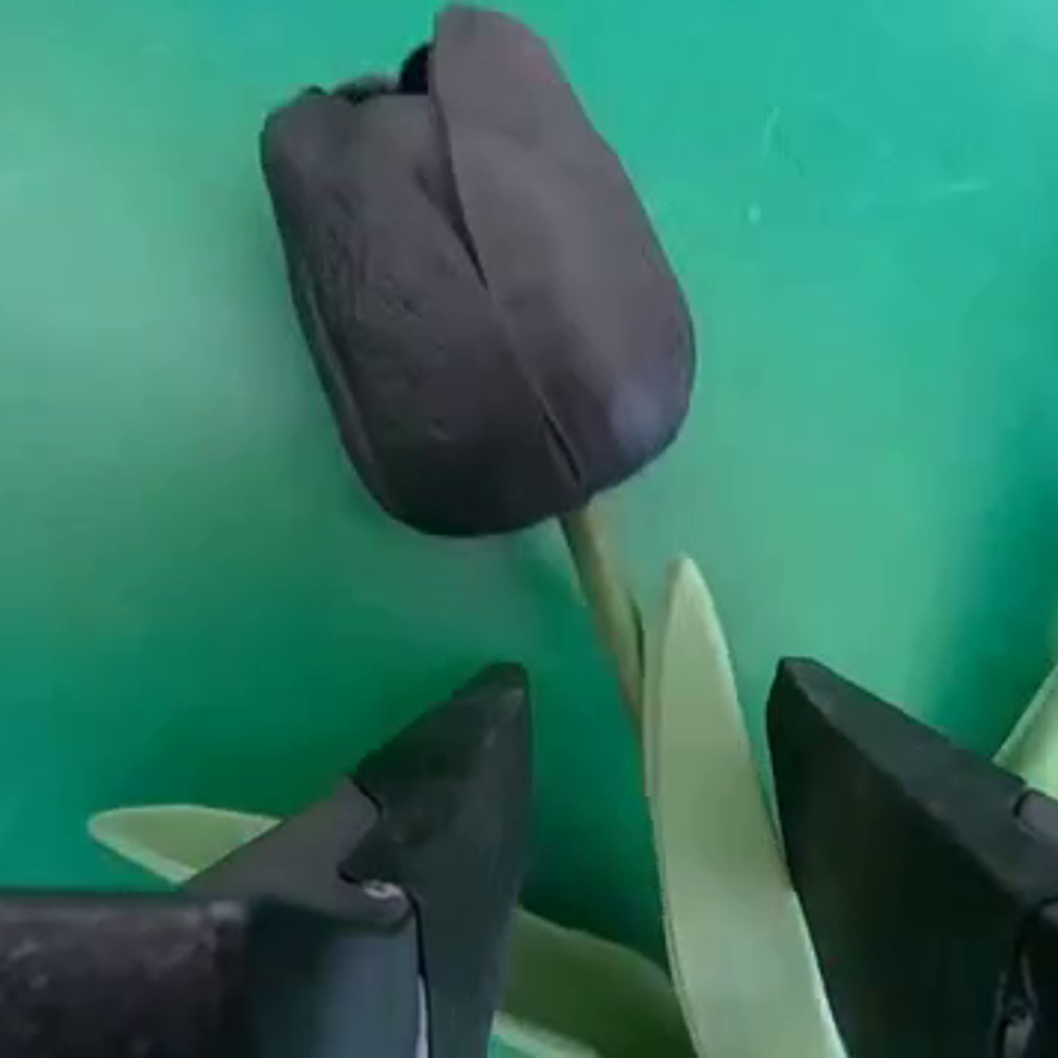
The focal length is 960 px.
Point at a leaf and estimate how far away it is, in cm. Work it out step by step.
Pixel: (744, 967)
Endpoints: (655, 838), (766, 806)
Apparent span = √((766 − 655)² + (838 − 806)²) = 116 px
True span ≈ 1.2 cm
Distance = focal length × true span ÷ apparent span = 960 × 1.2 ÷ 116 = 9.9 cm
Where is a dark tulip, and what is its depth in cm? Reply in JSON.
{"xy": [494, 310], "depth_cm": 8.4}
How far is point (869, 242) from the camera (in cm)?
11.8
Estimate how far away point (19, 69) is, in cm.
9.0
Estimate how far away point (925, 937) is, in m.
0.07
